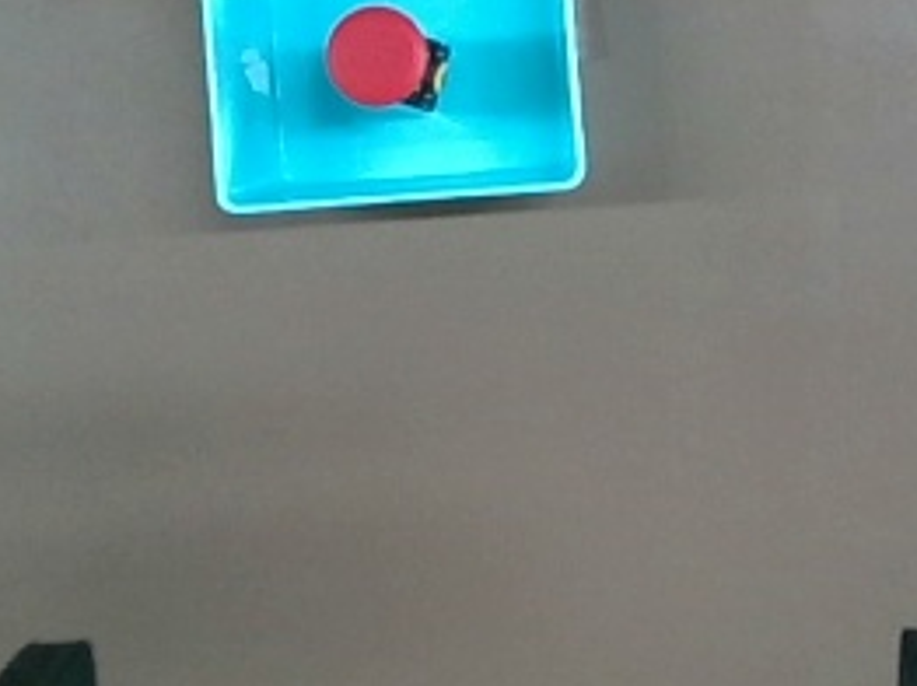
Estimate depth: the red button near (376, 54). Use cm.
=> about 52.5 centimeters
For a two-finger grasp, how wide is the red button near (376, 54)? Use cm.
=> about 3.9 centimeters
